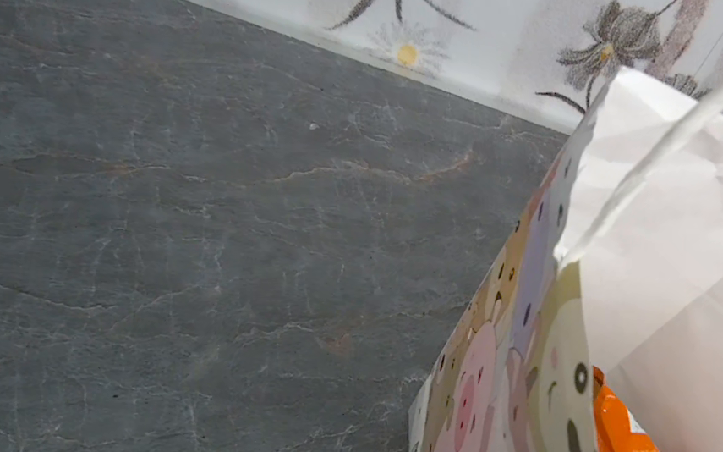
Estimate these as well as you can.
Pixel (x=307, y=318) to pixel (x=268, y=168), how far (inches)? 4.8 in.
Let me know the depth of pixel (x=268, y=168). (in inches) 18.0 in.
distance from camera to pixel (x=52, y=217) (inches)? 15.9 in.
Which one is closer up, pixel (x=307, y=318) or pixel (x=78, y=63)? Pixel (x=307, y=318).
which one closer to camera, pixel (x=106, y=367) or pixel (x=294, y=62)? Pixel (x=106, y=367).
